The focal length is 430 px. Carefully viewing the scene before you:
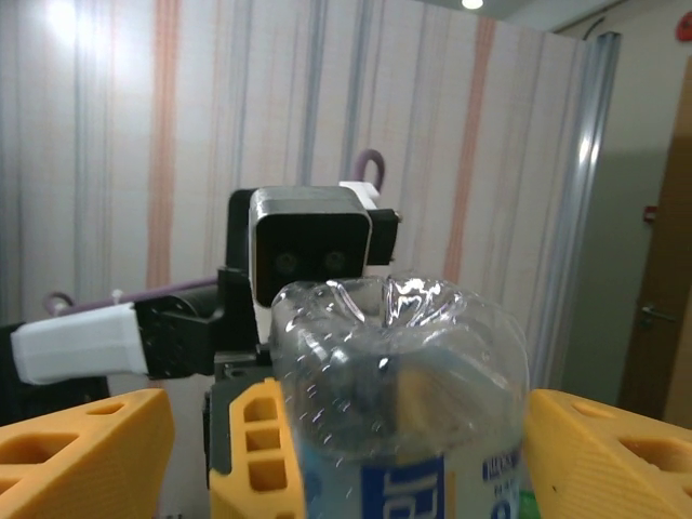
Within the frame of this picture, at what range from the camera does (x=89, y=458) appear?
2.61 inches

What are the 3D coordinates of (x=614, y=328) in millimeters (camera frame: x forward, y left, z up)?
(2402, -1543, -406)

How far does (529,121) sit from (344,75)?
0.37 meters

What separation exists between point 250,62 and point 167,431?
26.69 inches

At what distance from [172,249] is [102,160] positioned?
0.17 m

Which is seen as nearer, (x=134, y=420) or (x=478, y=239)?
(x=134, y=420)

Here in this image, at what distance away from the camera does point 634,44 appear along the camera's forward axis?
241.2 centimetres

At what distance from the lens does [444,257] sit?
2.661ft

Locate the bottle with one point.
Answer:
(400, 400)

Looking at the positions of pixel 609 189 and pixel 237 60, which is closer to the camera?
pixel 237 60

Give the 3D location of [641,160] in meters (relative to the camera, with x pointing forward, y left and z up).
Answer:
(2.315, -1.637, 0.528)

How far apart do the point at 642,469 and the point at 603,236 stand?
2.90 meters

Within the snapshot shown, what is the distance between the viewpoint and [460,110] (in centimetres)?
76.6

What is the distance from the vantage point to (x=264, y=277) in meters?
0.16

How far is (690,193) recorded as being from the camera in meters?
1.77

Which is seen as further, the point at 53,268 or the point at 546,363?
the point at 546,363

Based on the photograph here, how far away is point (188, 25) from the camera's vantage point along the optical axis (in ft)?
2.09

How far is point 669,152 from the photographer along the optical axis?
187.6cm
